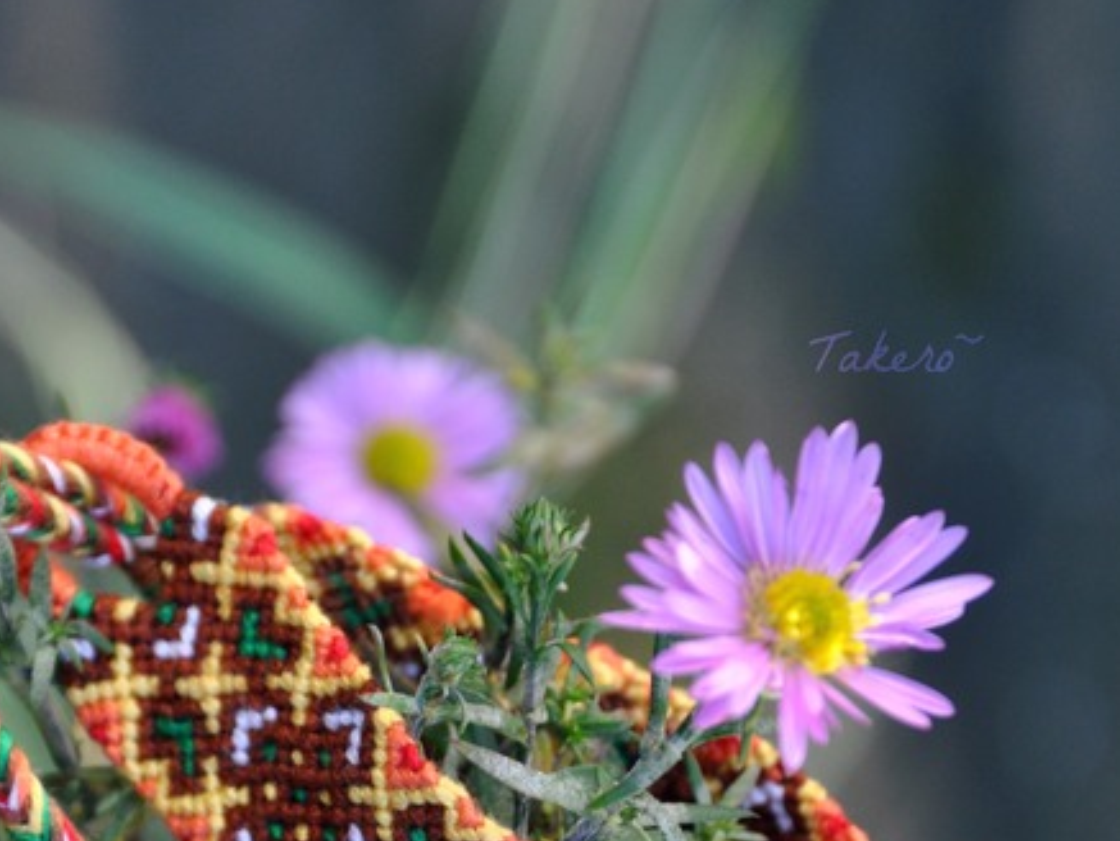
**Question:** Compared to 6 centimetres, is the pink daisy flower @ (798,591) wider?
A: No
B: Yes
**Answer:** A: No

